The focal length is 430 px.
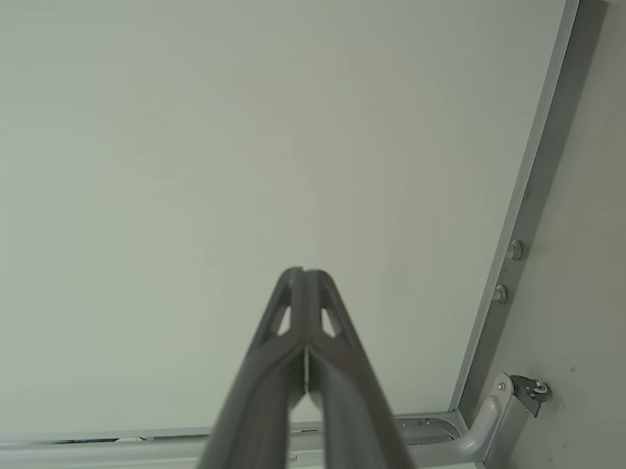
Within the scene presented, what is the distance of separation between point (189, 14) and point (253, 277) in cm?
41.1

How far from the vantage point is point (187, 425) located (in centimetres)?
86.6

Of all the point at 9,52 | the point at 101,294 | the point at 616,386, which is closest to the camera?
the point at 9,52

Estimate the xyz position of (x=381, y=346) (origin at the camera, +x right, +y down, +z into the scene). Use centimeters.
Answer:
(13.5, 22.3, 84.7)

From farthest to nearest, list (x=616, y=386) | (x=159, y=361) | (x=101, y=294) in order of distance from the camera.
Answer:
1. (x=159, y=361)
2. (x=101, y=294)
3. (x=616, y=386)

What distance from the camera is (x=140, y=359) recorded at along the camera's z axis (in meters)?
0.77

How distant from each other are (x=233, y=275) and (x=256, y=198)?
0.15 m

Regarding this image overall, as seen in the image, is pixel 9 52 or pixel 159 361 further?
pixel 159 361

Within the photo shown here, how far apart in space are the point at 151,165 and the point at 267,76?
0.21 meters

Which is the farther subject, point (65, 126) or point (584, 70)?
point (584, 70)

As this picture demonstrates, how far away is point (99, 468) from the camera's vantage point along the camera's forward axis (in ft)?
2.46

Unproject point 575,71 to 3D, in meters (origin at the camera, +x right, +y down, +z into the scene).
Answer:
(0.408, -0.254, 0.680)

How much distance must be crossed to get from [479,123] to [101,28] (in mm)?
547

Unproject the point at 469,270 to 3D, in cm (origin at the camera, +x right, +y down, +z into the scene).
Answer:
(28.3, 6.6, 78.8)

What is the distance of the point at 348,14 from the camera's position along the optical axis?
0.57 meters

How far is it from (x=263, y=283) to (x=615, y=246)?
53.1 cm

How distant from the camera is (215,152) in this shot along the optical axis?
0.63 m

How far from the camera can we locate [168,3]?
53.5cm

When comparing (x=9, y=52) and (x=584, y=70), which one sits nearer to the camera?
(x=9, y=52)

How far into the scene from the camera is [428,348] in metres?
0.86

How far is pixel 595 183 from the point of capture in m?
0.65

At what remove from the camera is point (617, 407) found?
602mm

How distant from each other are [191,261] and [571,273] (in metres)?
0.62
